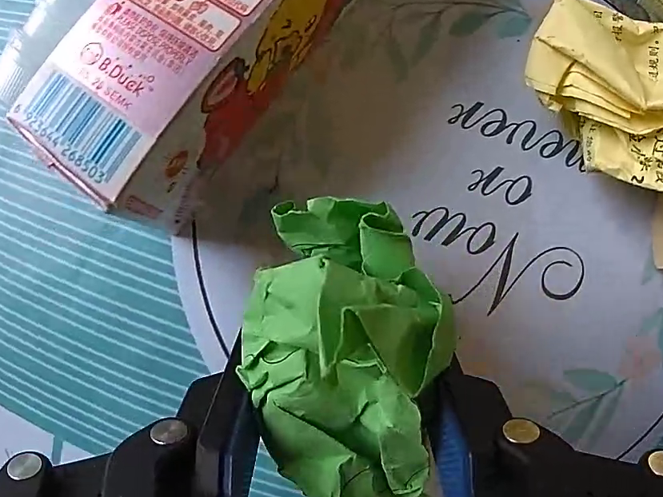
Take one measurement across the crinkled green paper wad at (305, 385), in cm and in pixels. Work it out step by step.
Actual size ≈ 3.5 cm
Edges: (240, 379), (421, 397)
Apparent size = √((421 - 240)² + (397 - 379)²) = 182 px
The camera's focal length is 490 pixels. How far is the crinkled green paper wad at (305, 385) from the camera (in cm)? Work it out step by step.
Distance from the camera = focal length · actual size / apparent size = 490 · 3.5 / 182 = 9.4 cm
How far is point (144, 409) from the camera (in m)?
0.12
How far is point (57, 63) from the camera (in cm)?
8.8
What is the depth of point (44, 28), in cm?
11.8
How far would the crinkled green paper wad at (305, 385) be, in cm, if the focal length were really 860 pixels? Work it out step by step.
Distance from the camera = focal length · actual size / apparent size = 860 · 3.5 / 182 = 16.5 cm
